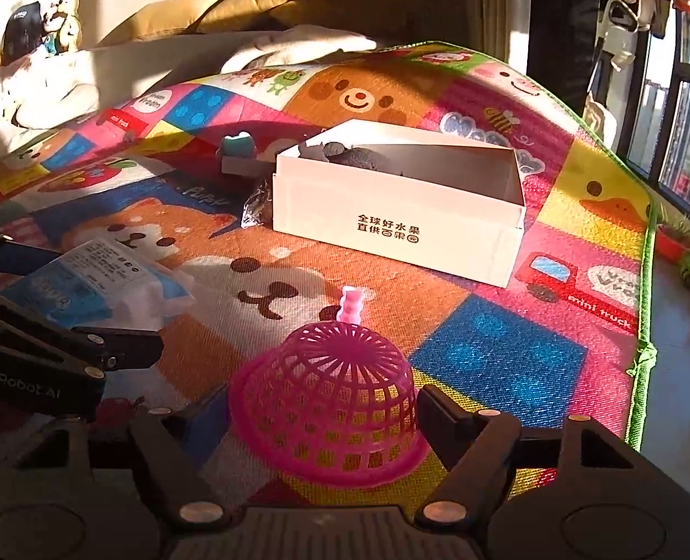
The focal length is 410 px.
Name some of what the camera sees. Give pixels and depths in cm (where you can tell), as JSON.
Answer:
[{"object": "colourful mat", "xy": [495, 356], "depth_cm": 23.9}, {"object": "pink mesh basket", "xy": [328, 406]}]

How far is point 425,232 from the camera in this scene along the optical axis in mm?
304

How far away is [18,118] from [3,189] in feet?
3.399

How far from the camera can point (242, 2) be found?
3.551ft

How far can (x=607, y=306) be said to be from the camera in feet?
0.983

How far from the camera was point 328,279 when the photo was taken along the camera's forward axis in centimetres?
29.5

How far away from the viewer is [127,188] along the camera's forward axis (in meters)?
0.423

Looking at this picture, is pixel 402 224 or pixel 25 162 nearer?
pixel 402 224

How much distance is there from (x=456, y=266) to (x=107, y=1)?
192.7 cm

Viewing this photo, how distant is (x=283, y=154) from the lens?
0.316 m

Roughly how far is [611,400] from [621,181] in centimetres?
38.7

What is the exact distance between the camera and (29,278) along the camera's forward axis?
18.1 centimetres

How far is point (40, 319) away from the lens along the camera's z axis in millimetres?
126

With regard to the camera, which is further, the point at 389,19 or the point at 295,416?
the point at 389,19

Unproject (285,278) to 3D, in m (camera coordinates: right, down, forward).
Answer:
(-0.042, -0.001, 0.291)

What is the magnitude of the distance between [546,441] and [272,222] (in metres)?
0.319

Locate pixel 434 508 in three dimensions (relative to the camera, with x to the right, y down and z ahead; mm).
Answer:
(15, 36, 57)

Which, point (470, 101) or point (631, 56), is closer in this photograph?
point (470, 101)
